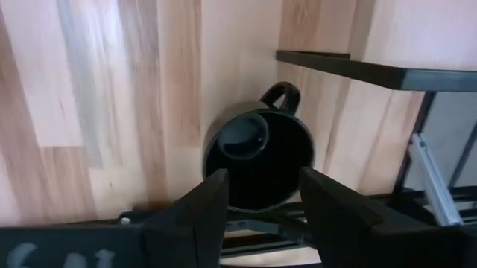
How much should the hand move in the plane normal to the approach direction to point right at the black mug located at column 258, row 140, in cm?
Move 1.2 cm right and 5.6 cm down.
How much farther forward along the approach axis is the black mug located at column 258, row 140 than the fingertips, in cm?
19.6 cm in the pointing direction.
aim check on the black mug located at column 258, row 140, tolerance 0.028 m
no
